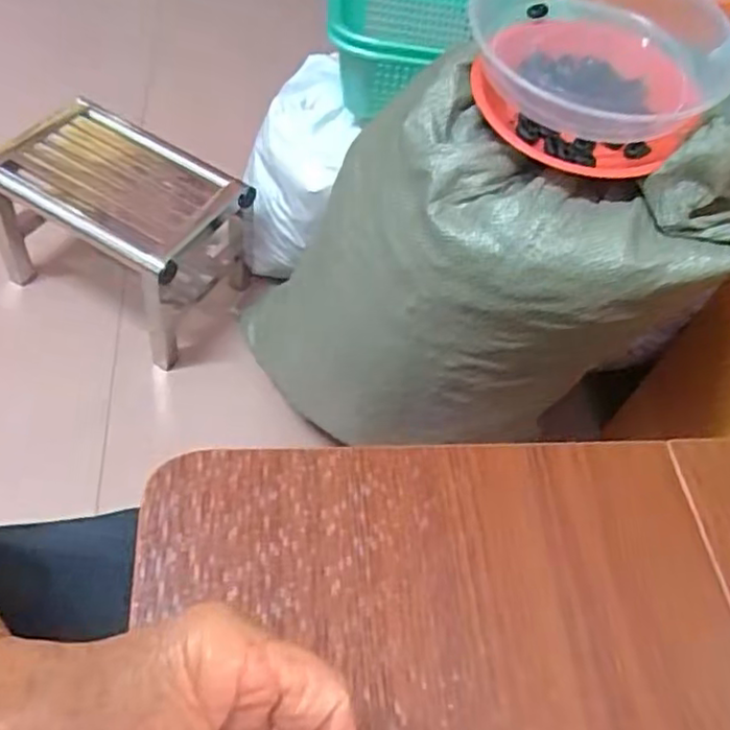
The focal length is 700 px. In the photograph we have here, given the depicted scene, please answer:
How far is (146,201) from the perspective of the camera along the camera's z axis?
34.79 inches

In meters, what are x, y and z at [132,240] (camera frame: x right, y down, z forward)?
(-0.283, -0.152, 0.850)

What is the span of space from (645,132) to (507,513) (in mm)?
376

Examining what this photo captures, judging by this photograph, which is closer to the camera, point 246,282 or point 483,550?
point 483,550

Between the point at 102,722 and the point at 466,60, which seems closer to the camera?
the point at 102,722

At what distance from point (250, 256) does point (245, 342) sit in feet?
0.45

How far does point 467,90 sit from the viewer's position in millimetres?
602

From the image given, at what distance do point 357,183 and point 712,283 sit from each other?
334 mm

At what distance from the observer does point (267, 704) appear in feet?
0.71

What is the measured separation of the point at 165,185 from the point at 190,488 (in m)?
0.64

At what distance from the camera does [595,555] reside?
14.45 inches

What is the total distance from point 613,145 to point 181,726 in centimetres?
54.1

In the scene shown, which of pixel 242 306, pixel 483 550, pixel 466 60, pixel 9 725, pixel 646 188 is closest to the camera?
pixel 9 725

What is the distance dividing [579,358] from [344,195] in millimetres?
282

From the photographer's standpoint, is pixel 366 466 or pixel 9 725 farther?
pixel 366 466

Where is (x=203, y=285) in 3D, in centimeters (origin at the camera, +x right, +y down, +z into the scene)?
(-24.4, -12.1, 105.8)

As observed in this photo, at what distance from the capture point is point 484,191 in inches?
22.36

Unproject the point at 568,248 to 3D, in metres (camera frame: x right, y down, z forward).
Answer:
(0.158, -0.091, 0.539)

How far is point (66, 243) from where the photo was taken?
1.07 metres

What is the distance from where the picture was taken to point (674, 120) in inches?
21.99

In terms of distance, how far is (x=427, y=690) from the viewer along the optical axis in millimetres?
320

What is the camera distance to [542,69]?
63.2 centimetres

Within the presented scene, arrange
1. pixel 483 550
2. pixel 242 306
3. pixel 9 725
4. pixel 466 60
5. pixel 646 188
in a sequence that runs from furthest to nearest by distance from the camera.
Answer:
pixel 242 306
pixel 466 60
pixel 646 188
pixel 483 550
pixel 9 725
